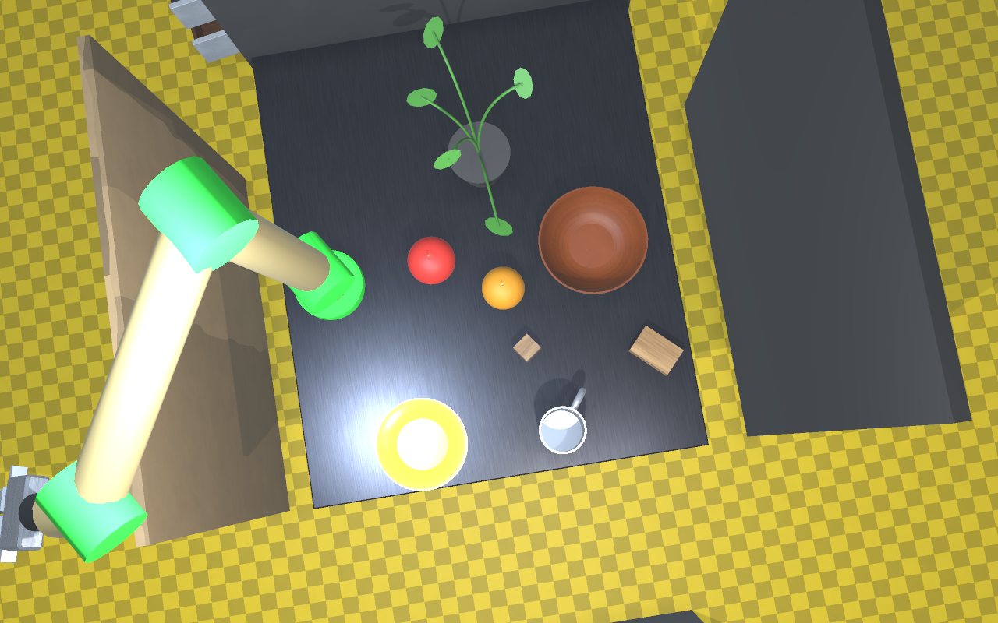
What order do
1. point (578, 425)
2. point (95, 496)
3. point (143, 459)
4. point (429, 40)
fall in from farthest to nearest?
point (578, 425) → point (143, 459) → point (429, 40) → point (95, 496)

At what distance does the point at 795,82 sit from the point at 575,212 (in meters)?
0.38

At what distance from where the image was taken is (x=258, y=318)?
2.44 m

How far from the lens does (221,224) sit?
1.09m

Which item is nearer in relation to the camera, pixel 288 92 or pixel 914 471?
pixel 288 92

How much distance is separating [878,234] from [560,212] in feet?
1.70

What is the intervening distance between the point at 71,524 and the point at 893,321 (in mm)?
985

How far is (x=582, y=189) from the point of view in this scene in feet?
5.57

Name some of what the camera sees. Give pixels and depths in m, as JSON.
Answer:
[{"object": "cube", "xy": [527, 348], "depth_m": 1.690}, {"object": "mug", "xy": [564, 427], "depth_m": 1.699}]

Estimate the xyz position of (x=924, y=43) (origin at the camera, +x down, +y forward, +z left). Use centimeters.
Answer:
(-61.3, 252.0, -97.0)

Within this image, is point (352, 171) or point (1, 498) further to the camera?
point (352, 171)

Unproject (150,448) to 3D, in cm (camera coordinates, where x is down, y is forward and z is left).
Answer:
(20.3, 163.0, 51.4)

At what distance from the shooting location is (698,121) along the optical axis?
94.04 inches

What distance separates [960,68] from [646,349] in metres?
1.31

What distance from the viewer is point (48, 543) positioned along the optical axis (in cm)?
245.1

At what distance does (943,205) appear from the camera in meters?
2.47

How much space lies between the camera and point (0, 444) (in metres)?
2.48

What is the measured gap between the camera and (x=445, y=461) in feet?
5.56
